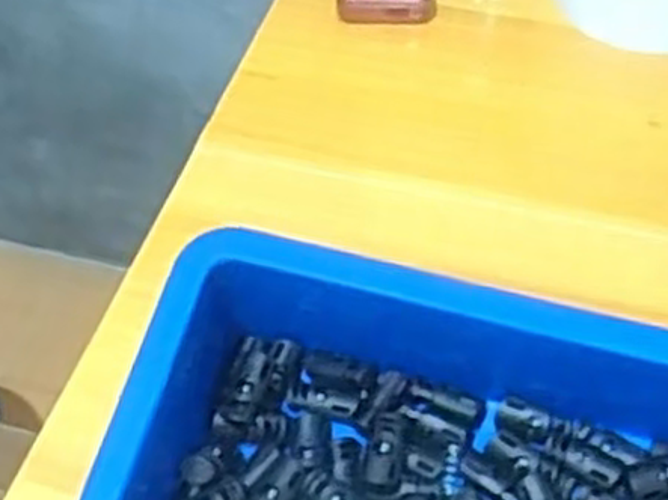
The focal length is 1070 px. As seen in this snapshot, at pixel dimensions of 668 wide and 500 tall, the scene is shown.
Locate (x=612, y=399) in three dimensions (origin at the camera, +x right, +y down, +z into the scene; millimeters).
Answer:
(102, 55, 388)

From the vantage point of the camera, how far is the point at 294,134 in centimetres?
58.7

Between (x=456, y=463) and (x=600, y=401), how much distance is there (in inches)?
2.33

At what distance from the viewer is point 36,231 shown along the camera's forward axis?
1.21 meters

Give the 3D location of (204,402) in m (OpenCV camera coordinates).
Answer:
(-0.047, 0.056, 0.392)

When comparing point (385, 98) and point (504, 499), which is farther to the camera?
point (385, 98)

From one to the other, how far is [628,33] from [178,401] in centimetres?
38.3

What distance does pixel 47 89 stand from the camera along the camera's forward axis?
1.01 m

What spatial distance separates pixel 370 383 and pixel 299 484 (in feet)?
0.15

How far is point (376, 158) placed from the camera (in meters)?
0.59

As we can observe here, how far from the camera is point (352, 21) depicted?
25.30 inches

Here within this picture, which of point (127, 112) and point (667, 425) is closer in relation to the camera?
point (667, 425)

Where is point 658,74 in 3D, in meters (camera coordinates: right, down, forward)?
(0.192, -0.104, 0.624)

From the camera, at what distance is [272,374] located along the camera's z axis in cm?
40.1

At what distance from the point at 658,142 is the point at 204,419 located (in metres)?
0.34

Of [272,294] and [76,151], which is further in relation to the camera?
[76,151]

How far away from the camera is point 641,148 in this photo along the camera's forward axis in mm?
598

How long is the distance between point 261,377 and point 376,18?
1.006ft

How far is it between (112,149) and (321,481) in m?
0.73

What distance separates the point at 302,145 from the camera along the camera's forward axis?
58.4 cm

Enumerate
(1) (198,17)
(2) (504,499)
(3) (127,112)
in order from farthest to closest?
(3) (127,112)
(1) (198,17)
(2) (504,499)

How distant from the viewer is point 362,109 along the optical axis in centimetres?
60.6

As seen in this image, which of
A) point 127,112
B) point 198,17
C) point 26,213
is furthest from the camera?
point 26,213
